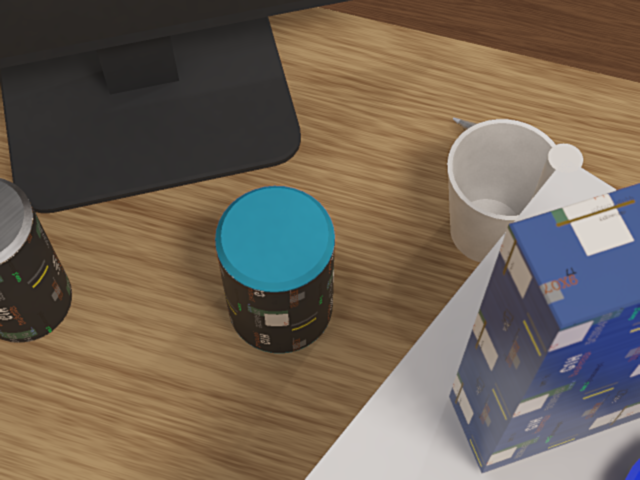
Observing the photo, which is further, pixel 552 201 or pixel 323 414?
pixel 323 414

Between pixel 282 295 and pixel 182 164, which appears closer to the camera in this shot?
pixel 282 295

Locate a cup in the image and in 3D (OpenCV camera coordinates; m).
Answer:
(492, 181), at (0.126, -0.043, 0.742)

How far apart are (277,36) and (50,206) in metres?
0.23

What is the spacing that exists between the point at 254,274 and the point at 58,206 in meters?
0.21

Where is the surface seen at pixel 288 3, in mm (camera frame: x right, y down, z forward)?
(-23, -172, 739)

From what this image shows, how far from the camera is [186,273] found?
734 millimetres

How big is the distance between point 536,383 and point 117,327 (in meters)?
0.43

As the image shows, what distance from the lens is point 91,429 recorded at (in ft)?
2.23

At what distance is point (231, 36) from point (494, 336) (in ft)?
1.69

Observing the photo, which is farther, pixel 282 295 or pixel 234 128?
pixel 234 128

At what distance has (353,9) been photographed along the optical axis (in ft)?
6.03

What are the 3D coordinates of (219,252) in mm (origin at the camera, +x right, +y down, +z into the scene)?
(-61, 8, 622)

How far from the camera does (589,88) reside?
0.81 meters

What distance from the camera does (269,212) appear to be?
0.63 meters

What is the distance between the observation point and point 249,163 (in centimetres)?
76.6

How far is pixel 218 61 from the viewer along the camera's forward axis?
81.0 cm

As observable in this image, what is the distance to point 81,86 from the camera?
0.80 m
